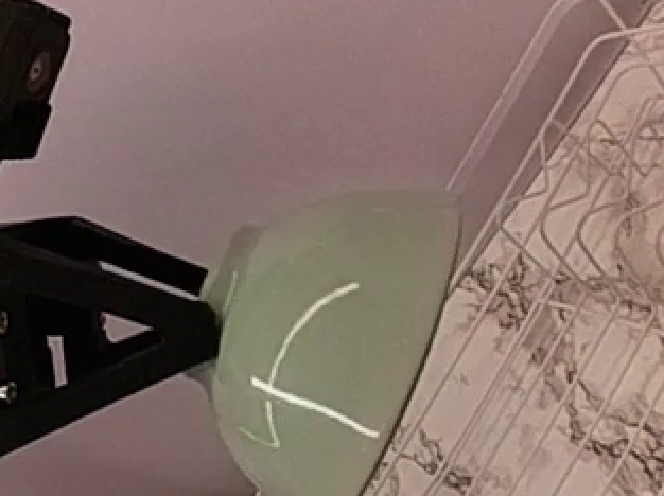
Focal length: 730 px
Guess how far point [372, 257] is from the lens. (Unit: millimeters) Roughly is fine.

196 mm.

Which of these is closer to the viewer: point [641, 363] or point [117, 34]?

Point [641, 363].

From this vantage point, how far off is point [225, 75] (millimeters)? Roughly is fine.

582 mm.

